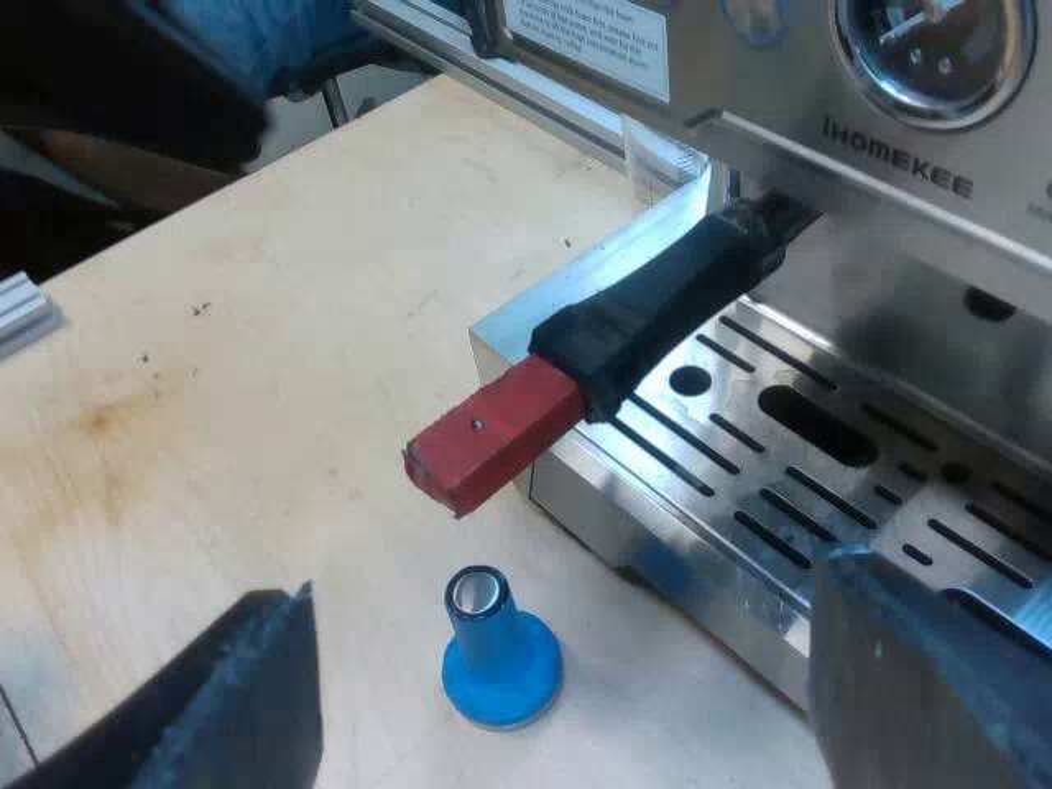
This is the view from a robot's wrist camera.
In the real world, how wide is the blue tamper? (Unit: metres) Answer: 0.049 m
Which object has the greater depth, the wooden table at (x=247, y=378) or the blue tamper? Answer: the wooden table
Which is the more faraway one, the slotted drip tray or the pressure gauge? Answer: the slotted drip tray
